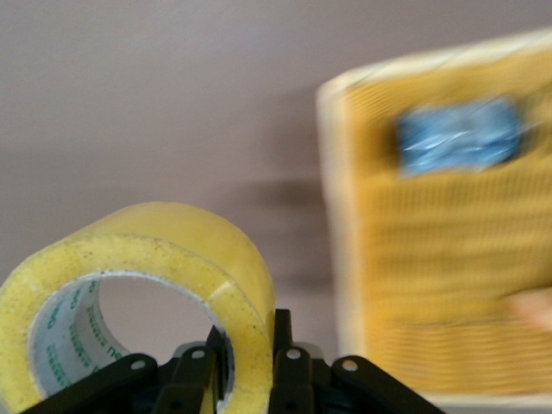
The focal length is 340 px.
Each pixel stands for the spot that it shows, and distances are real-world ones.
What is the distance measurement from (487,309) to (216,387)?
0.305m

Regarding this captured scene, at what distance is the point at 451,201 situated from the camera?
0.933 ft

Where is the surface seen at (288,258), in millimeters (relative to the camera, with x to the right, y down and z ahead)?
(10, 47, 317)

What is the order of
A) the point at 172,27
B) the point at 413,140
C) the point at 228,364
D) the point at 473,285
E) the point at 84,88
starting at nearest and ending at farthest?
the point at 228,364 → the point at 413,140 → the point at 172,27 → the point at 84,88 → the point at 473,285

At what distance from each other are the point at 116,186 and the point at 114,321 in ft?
0.522

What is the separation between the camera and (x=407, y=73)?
0.197m

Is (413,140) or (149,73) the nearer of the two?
(413,140)

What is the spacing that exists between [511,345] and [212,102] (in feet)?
1.148

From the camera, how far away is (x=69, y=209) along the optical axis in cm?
32.0

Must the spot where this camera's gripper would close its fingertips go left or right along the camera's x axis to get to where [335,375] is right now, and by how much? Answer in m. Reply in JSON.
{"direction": "right", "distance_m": 0.029}

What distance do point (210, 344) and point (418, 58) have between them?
0.242 metres

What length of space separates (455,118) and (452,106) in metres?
0.010

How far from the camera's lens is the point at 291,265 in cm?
31.9

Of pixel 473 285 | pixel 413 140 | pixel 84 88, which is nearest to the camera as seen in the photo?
pixel 413 140

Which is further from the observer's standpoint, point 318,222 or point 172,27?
point 318,222

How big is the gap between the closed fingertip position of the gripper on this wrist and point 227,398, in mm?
38

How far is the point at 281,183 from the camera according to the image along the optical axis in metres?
0.291

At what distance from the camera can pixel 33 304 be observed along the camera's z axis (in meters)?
0.120

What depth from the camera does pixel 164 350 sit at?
0.376m

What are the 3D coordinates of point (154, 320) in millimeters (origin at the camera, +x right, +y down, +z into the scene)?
(-134, 122, 361)

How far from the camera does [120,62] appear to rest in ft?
0.880

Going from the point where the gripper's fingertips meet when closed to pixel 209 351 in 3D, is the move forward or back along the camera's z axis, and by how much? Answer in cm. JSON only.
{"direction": "back", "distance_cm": 4.5}

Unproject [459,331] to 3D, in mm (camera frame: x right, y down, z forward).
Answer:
(179, 122, 326)

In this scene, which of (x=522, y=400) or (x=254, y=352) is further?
(x=522, y=400)

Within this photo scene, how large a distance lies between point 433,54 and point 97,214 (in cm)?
32.2

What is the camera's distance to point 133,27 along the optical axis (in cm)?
25.8

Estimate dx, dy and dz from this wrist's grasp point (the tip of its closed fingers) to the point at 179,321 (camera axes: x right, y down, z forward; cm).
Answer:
(-9.5, 6.2, 19.5)
